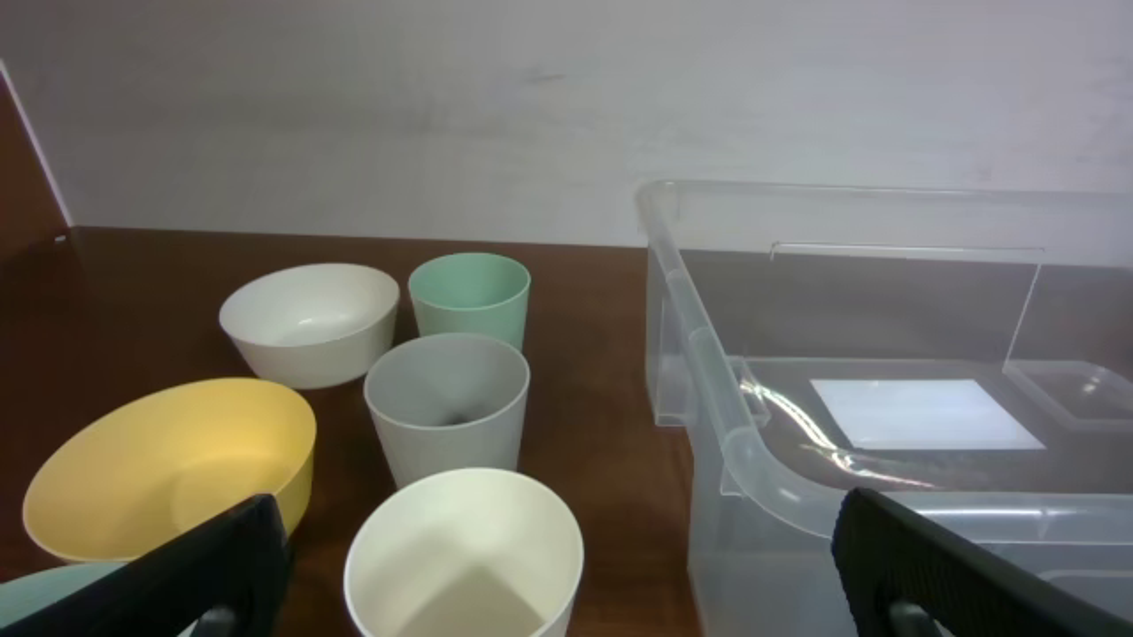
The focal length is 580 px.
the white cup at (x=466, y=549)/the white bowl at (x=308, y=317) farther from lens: The white bowl
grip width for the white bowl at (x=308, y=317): 112 mm
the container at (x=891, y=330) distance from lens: 426 mm
